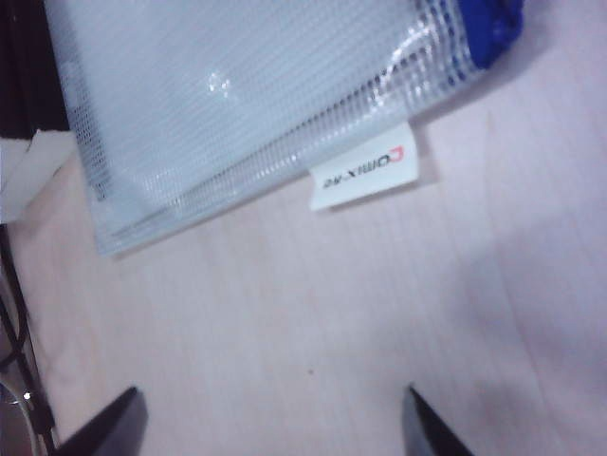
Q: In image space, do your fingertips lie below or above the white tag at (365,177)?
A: below
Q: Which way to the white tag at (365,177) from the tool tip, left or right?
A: right
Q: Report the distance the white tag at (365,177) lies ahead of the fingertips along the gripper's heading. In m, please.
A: 0.056
